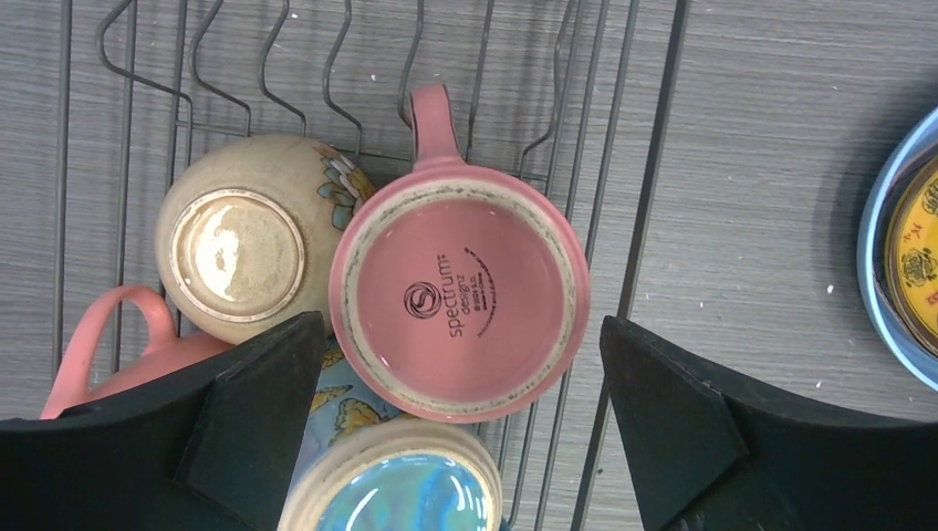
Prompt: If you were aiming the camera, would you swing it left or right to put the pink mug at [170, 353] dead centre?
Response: Left.

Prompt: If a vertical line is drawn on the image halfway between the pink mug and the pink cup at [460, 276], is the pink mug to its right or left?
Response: Left.

